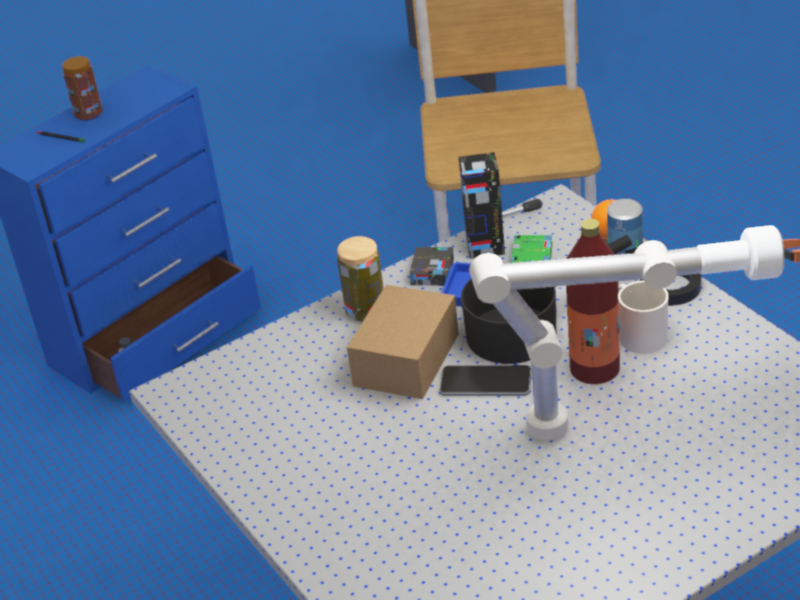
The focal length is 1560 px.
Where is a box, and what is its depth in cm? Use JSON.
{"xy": [403, 341], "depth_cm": 271.1}
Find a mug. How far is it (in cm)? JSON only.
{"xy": [642, 318], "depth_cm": 271.1}
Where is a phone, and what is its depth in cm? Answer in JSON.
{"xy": [485, 380], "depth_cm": 273.5}
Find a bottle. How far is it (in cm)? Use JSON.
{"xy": [593, 316], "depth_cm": 261.7}
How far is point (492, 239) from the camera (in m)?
3.011
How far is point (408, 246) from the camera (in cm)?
447.0
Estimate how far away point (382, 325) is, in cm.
275.3
